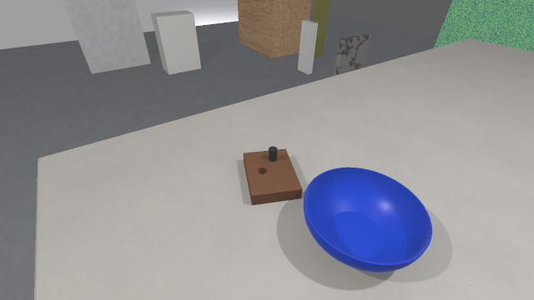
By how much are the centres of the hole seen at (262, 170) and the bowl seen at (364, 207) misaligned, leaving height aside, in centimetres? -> about 9.8 centimeters
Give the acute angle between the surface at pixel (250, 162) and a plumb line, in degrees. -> about 89 degrees
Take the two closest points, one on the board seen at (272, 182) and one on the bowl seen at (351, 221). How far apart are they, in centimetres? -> about 1.4 centimeters
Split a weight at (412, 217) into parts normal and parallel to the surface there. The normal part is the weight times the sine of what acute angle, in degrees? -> about 26 degrees
